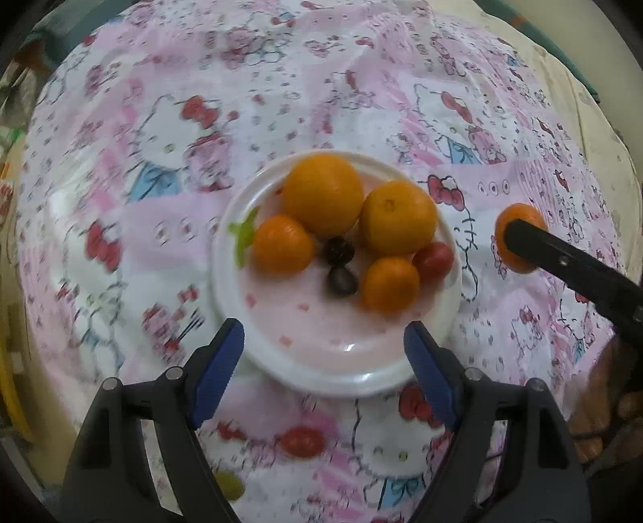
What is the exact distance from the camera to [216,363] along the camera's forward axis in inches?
3.14

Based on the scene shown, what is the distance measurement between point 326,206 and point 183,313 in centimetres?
13.0

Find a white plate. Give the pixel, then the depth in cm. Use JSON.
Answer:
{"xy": [345, 381], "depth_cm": 15.4}

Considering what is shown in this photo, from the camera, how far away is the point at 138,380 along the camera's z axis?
133 millimetres

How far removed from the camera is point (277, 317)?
177 millimetres

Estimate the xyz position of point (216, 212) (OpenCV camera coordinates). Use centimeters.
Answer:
(-8.4, -3.6, 18.0)

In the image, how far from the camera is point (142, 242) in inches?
6.11

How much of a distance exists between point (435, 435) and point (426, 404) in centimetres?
3.6

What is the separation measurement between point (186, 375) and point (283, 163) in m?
0.17

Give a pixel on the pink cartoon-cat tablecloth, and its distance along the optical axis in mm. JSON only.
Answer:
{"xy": [160, 141], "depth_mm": 179}

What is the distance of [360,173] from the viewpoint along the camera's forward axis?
0.21 metres

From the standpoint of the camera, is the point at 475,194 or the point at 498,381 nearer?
the point at 498,381

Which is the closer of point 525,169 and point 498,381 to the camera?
point 498,381

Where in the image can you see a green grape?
(226, 485)

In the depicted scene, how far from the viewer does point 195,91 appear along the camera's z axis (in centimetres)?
19.8

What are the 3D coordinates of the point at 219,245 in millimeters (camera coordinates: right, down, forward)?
(-73, -9, 163)

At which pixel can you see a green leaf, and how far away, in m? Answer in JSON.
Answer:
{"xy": [245, 237], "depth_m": 0.179}

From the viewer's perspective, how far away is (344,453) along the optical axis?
0.16 metres

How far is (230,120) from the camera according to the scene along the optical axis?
19.6 centimetres

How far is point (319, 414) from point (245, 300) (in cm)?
10.7

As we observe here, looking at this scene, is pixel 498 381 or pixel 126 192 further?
pixel 498 381

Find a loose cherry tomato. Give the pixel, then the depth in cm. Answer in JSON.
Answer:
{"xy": [302, 440], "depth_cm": 14.2}
